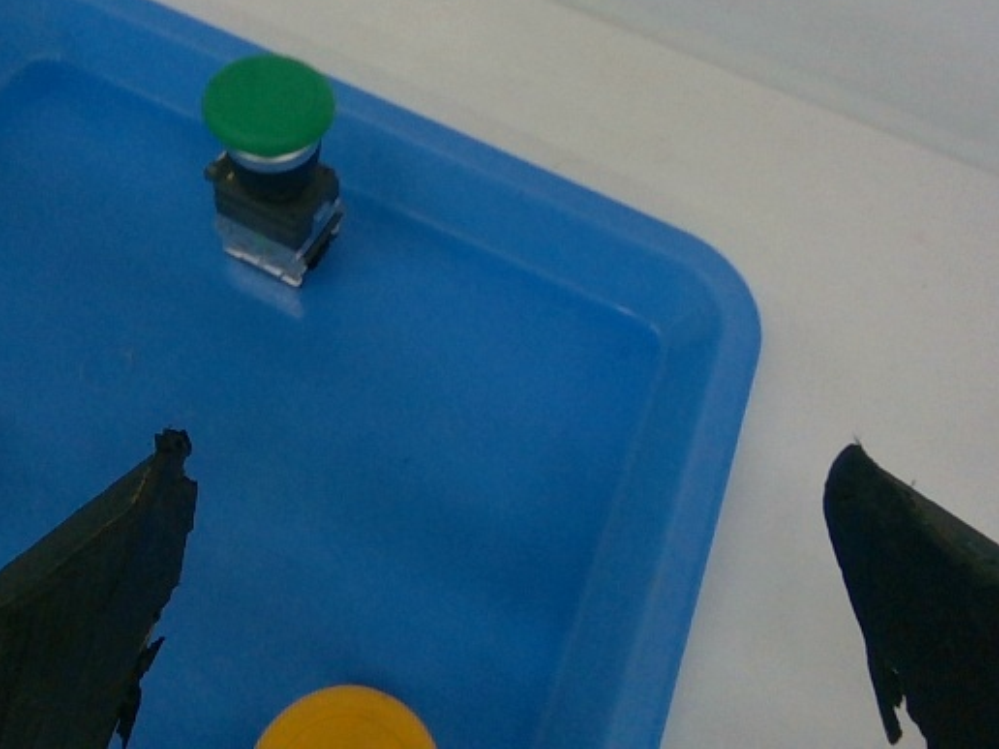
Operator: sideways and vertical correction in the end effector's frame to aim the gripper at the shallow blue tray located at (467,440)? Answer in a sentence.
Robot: The alignment correction needed for the shallow blue tray located at (467,440) in gripper coordinates is 0.2 centimeters left and 9.8 centimeters down.
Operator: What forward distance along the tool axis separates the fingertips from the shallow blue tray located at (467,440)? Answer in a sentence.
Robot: The fingertips would come level with the shallow blue tray located at (467,440) after a forward move of 12.6 centimeters.
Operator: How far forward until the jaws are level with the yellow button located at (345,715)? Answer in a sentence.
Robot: The along-axis distance from the fingertips to the yellow button located at (345,715) works out to 3.9 centimeters.
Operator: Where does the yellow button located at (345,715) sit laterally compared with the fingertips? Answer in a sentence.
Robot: The left-right offset of the yellow button located at (345,715) with respect to the end effector is 3.3 centimeters left.
